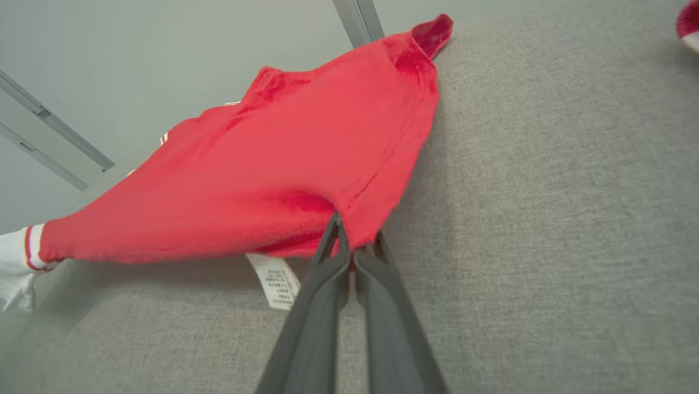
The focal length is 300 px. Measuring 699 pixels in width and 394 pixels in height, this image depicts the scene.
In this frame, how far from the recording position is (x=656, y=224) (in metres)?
0.12

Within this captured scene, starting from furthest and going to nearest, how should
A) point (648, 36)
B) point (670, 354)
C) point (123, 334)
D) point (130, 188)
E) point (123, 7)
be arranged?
1. point (123, 7)
2. point (130, 188)
3. point (123, 334)
4. point (648, 36)
5. point (670, 354)

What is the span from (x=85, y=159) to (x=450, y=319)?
1.36m

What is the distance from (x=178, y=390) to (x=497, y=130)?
0.801ft

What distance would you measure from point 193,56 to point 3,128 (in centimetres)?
70.3

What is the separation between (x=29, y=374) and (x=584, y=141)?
457mm

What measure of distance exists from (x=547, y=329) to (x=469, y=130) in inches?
4.84

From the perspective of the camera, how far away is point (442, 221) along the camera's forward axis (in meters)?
0.16

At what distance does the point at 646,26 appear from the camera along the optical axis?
0.20m

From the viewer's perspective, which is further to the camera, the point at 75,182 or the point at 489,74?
the point at 75,182

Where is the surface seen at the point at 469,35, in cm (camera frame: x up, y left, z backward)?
(15.3, -11.4, -28.7)

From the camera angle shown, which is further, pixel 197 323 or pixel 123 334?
pixel 123 334

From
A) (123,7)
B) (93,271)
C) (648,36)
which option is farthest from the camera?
(123,7)

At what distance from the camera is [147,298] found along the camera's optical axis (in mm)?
230

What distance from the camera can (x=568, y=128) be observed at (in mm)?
166

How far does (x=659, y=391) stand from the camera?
9.4cm

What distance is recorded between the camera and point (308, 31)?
2.080ft

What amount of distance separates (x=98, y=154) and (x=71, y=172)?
0.11 m

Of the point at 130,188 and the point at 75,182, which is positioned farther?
the point at 75,182

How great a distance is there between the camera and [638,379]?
98mm

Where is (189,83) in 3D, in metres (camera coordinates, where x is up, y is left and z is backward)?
(0.295, 0.416, -0.769)

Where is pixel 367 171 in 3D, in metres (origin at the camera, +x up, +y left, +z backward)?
(0.013, -0.009, -0.158)

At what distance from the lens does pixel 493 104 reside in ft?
0.67
